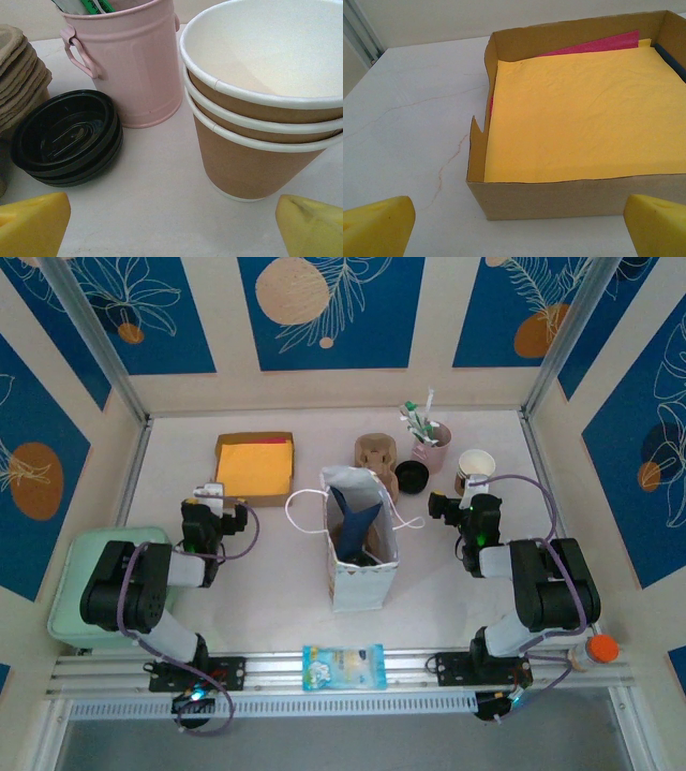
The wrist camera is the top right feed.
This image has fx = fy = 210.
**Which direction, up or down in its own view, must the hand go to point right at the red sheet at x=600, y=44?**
Up, in the image.

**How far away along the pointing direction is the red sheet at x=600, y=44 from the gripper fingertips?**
Roughly 21.8 centimeters.

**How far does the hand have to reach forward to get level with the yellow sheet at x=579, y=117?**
About 11.7 centimeters.

